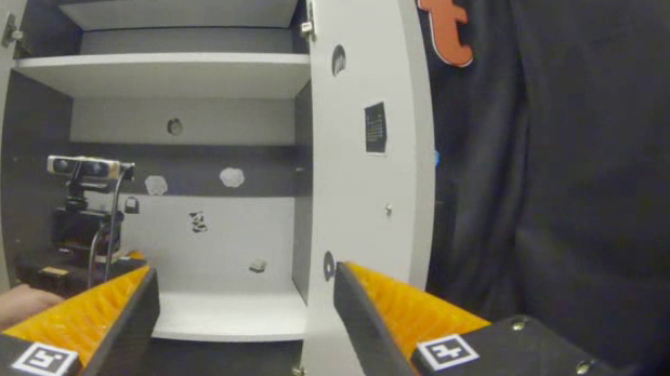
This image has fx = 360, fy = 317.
Prompt: I'm trying to figure out if pixel (248, 71) or pixel (478, 296) is closer to the camera. Which?
Response: pixel (248, 71)

Prompt: I'm trying to figure out if pixel (483, 304) or pixel (223, 239) is closer to the camera. Which?
Response: pixel (223, 239)

Prompt: I'm trying to figure out if pixel (231, 3) or pixel (523, 15) is closer to the camera. Which?
Response: pixel (231, 3)

